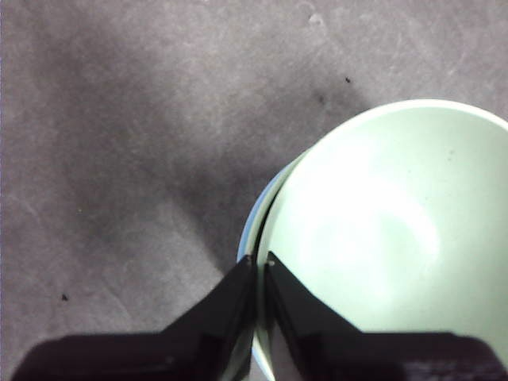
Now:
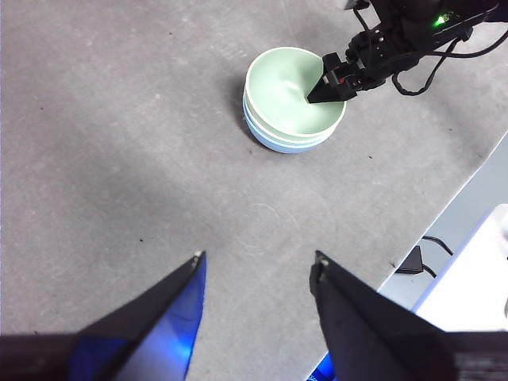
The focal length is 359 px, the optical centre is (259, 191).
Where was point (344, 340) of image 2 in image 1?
on the gripper
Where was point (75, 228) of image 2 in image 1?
out of view
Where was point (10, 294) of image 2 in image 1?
out of view
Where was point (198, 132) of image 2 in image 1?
[211, 38]
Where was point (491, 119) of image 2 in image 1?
out of view
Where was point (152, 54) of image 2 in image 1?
out of view
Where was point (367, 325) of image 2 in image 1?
on the gripper
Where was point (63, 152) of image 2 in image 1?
out of view
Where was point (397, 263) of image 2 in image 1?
out of view
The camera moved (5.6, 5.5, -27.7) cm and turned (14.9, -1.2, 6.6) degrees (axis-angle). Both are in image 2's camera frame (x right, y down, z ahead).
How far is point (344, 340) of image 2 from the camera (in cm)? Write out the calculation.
In image 1: it moves with the camera, so can't triangulate
Depth ≈ 9.8 cm
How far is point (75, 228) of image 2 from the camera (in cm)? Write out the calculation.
In image 1: out of view, so can't triangulate
Depth ≈ 44.9 cm
